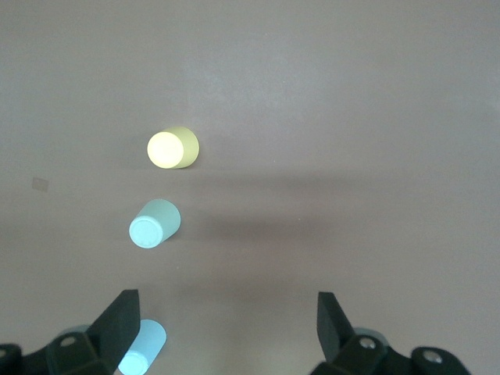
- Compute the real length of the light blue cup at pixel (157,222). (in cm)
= 9.9
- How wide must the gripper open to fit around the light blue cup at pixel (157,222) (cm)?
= 6.4
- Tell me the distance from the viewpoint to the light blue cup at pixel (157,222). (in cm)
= 49.4
